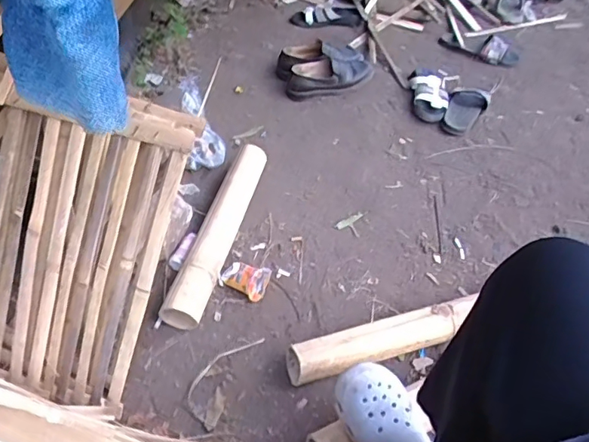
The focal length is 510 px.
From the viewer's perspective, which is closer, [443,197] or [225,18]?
[443,197]

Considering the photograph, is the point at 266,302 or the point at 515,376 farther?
the point at 266,302

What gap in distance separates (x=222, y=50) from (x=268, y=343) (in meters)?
1.041

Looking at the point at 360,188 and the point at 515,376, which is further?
the point at 360,188

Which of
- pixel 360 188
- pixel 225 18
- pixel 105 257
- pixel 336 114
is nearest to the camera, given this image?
pixel 105 257

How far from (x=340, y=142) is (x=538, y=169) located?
20.93 inches

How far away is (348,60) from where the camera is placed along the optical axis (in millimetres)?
1491

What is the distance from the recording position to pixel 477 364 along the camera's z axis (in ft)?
1.640

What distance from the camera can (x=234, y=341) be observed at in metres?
0.973

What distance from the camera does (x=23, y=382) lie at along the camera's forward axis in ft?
2.763

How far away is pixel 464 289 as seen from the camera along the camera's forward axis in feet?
3.664

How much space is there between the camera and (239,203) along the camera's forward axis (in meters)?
1.168

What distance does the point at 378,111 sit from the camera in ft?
4.802

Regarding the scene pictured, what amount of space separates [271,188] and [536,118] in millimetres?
854

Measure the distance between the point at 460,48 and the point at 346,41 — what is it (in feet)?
1.262

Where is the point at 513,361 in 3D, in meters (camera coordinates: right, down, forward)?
(0.194, 0.125, 0.467)

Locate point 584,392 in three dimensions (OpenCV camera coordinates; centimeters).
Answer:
(23.9, 14.2, 43.9)

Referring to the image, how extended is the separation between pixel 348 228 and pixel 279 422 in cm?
49.4

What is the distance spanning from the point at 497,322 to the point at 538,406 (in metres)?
0.077

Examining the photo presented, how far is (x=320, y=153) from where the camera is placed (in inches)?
52.12

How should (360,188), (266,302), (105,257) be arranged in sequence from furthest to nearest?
(360,188)
(266,302)
(105,257)

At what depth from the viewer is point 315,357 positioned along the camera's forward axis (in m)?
0.897

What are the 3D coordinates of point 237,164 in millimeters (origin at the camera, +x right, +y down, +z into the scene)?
(-138, -137, 1221)
